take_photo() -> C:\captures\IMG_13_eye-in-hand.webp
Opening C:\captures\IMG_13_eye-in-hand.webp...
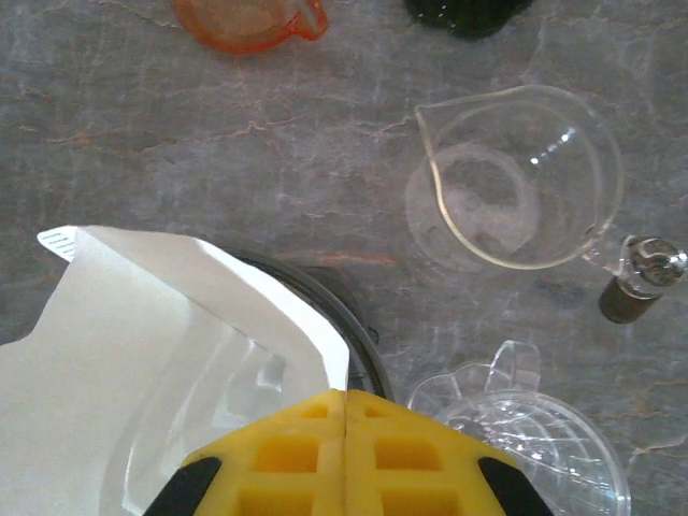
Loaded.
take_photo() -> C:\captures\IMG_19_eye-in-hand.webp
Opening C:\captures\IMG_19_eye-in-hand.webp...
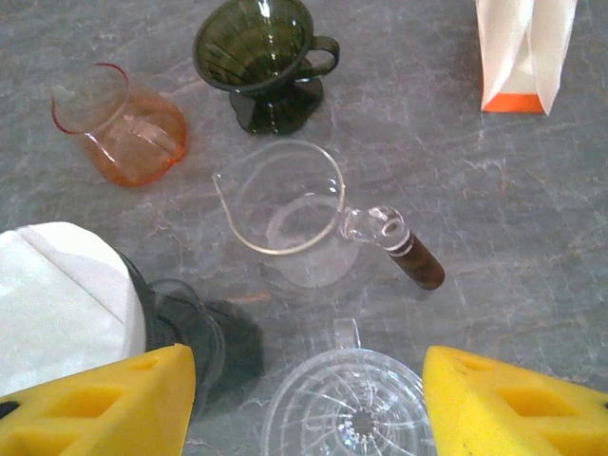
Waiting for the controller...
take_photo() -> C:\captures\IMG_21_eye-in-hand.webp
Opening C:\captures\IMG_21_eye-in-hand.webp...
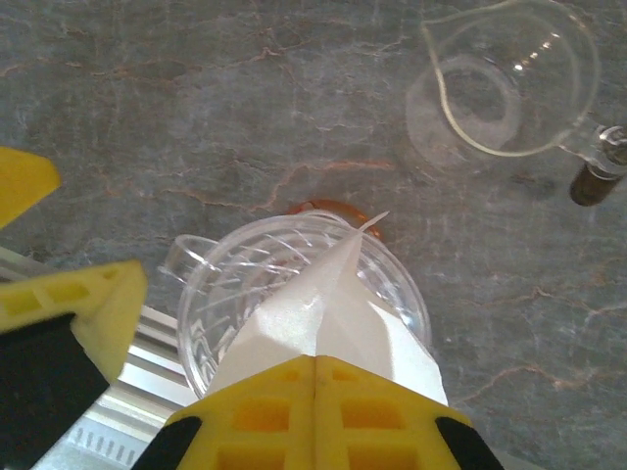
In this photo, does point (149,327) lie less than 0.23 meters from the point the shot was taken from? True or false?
false
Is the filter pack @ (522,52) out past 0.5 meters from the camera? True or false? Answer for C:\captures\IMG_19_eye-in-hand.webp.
false
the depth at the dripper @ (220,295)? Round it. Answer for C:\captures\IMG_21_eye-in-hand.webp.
0.16 meters
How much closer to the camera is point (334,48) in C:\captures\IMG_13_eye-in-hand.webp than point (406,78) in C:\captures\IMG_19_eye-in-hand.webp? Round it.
0.08 meters
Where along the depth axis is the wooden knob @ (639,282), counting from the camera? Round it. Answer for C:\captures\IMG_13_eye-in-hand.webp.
0.17 meters
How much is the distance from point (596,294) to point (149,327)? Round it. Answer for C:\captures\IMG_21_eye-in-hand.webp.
0.38 meters
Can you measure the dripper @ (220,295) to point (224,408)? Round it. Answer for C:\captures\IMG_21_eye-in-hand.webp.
0.10 meters
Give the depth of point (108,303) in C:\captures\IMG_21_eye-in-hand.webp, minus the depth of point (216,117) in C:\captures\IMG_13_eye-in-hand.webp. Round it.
-0.17 meters
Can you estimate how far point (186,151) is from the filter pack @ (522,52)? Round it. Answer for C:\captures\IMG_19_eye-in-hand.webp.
0.32 meters
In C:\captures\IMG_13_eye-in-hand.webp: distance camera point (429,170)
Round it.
0.28 meters
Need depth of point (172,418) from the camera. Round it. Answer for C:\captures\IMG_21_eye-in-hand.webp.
0.06 meters
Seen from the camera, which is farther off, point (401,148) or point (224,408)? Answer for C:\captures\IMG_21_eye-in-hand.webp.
point (401,148)
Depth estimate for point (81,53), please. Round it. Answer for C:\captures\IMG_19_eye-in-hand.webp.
0.47 meters
